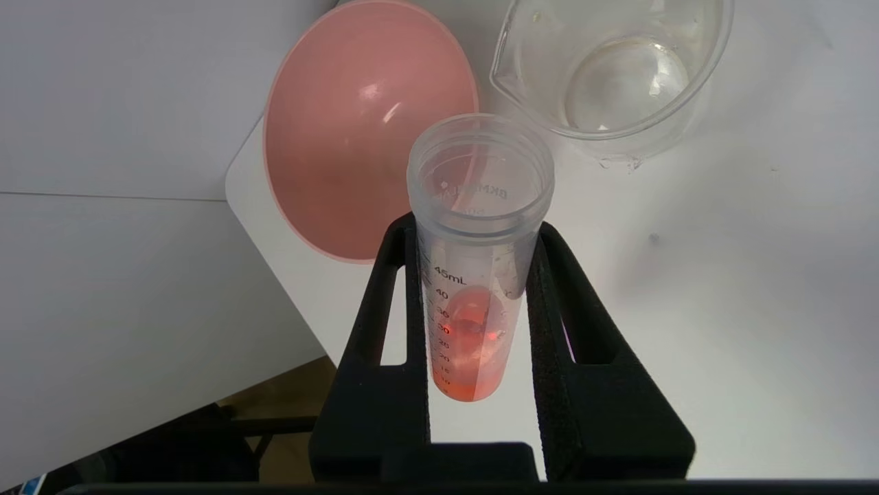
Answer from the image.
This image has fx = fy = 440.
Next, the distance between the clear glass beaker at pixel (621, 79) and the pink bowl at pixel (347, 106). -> 17.7cm.
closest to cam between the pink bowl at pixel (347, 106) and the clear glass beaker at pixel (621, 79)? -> The clear glass beaker.
